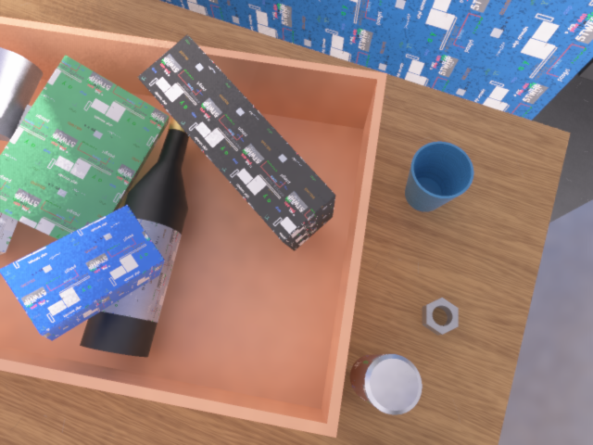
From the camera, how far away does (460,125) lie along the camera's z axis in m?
0.626

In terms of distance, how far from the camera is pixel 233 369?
1.724ft

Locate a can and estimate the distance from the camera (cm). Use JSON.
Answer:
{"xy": [386, 382], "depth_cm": 39.7}

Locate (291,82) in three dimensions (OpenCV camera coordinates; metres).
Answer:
(-0.006, -0.178, 0.547)

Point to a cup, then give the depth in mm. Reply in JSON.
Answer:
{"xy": [437, 175], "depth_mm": 583}

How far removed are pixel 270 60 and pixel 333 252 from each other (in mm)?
253

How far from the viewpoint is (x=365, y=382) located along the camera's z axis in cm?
40.0

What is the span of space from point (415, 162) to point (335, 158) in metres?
0.117

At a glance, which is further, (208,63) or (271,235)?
(271,235)

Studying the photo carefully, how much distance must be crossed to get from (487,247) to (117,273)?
17.91 inches

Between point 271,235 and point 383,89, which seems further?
point 271,235

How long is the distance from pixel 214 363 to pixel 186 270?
12.4cm

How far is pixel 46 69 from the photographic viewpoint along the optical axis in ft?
2.043

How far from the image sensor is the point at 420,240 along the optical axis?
1.887 ft

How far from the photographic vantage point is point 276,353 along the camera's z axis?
530 mm

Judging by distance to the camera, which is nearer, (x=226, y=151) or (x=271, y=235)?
(x=226, y=151)

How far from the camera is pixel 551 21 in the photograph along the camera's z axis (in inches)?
25.25

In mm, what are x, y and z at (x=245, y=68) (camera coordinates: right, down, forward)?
(-64, -192, 536)

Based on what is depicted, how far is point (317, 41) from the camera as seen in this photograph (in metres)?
0.873
